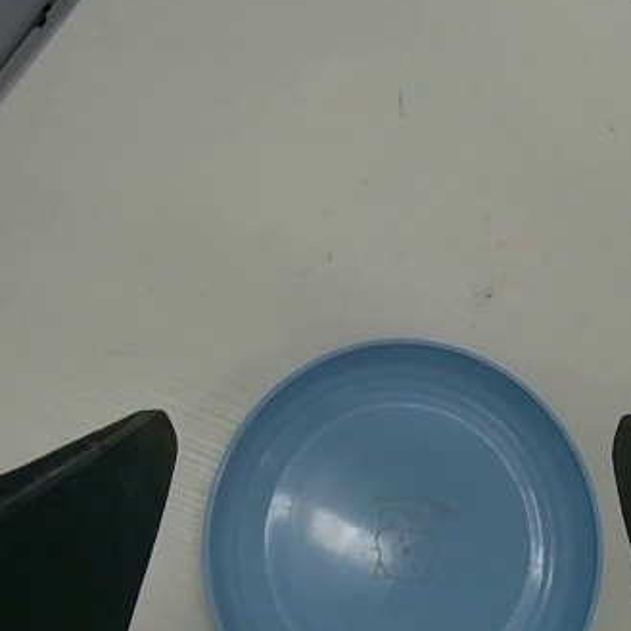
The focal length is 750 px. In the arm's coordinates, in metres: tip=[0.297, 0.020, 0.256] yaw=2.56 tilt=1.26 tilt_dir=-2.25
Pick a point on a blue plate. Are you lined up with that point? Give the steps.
Blue plate: pixel (401, 580)
Spot straight below the gripper: (273, 540)
Offset right in the image ≈ 0.064 m
Offset up in the image ≈ -0.017 m
Image right, in the arm's axes = (cos(yaw), sin(yaw)) = (cos(2.56), sin(2.56)) = (-0.836, 0.549)
Image up, in the arm's axes = (-sin(yaw), cos(yaw)) = (-0.549, -0.836)
Move = offset right * image right + offset up * image up = 0.064 * (-0.836, 0.549) + (-0.017) * (-0.549, -0.836) = (-0.044, 0.049) m
New position = tip + move = (0.297, 0.020) + (-0.044, 0.049) = (0.253, 0.069) m
Distance to move = sqrt((-0.044)^2 + 0.049^2) = 0.066 m
Lined up (within 0.02 m)? 0.066 >= 0.02, so no
